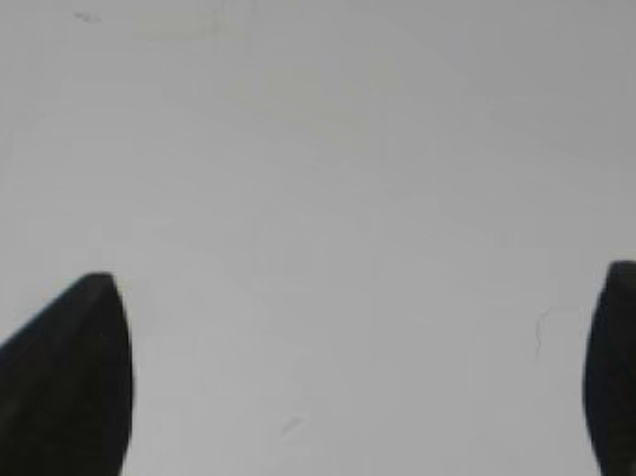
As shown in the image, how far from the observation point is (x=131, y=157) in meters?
0.391

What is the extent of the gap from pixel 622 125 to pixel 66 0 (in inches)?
10.55

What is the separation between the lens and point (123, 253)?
0.366 meters

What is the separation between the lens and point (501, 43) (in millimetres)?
419

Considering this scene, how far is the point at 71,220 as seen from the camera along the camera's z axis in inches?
14.78

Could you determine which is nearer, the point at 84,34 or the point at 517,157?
the point at 517,157

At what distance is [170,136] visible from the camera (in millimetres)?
397

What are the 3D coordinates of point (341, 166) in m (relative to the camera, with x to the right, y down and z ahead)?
(0.010, -0.030, 0.385)

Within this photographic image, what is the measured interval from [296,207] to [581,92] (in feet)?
0.462

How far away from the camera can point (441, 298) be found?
35.1 cm

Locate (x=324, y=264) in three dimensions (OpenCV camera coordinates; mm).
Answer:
(3, 10, 360)

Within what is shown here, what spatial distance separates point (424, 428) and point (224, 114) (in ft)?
0.536

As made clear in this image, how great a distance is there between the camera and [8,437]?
0.083 m

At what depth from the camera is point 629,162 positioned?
38.0 cm

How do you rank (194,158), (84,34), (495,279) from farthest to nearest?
(84,34) → (194,158) → (495,279)

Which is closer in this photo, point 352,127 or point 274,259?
point 274,259

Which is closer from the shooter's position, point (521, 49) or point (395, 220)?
point (395, 220)

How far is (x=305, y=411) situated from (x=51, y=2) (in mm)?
242

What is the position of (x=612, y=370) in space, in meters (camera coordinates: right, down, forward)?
(0.036, 0.016, 0.113)

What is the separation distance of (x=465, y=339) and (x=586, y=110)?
12.6cm

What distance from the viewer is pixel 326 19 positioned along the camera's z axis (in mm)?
431

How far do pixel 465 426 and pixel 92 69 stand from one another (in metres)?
0.230

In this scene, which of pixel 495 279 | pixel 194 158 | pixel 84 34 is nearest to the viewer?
pixel 495 279
